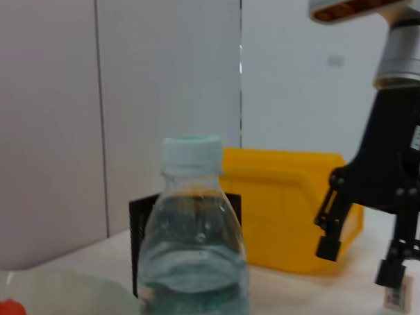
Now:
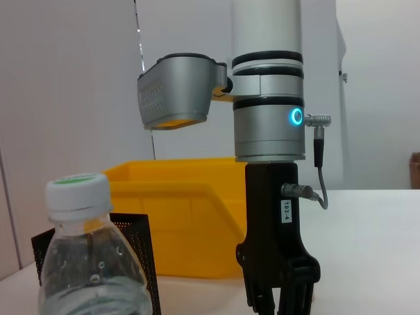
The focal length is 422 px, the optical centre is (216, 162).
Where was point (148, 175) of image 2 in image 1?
[238, 162]
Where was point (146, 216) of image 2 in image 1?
[239, 196]
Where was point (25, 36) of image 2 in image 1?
[138, 16]
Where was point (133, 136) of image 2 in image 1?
[223, 125]
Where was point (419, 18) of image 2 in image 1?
out of view
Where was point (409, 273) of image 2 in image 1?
out of view
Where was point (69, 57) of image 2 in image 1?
[174, 40]
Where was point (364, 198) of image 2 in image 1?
out of view
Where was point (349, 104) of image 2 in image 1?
out of view
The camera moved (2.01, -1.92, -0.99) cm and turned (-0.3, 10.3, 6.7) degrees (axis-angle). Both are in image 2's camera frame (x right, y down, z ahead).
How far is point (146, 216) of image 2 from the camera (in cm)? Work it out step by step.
Same point in image 1: (239, 196)
Lens distortion: small
Corrected for the turn = (239, 196) rotated by (0.3, -10.3, -6.7) degrees = (167, 195)
Disparity in x = 167 - 146 = 21 px
Pixels from centre = 167 - 216 = -49 px
Depth = (focal length × move right - pixels from centre × move ahead) / disparity = (422 × 2.01 - (-49) × (-0.99)) / 21 = (848.22 - 48.51) / 21 = 799.71 / 21 = 38.1 cm
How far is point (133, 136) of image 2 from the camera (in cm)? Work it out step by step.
Same point in image 1: (223, 125)
Lens distortion: small
Corrected for the turn = (223, 125) rotated by (0.3, -10.3, -6.7) degrees = (142, 126)
Disparity in y = 126 - 136 = -10 px
Pixels from centre = 126 - 162 = -36 px
Depth = (focal length × move down - pixels from centre × move ahead) / disparity = (422 × (-1.92) - (-36) × (-0.99)) / (-10) = (-810.24 - 35.64) / (-10) = -845.88 / (-10) = 84.6 cm
